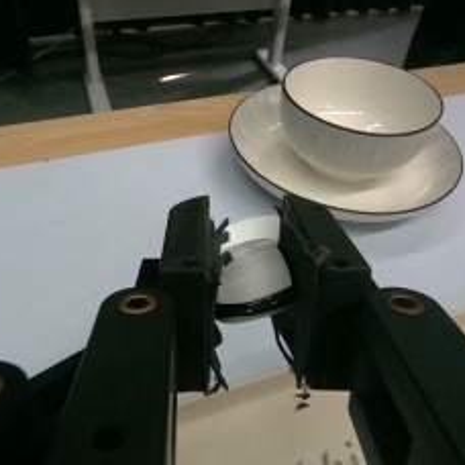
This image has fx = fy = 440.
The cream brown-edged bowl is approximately 10.8 cm in width.
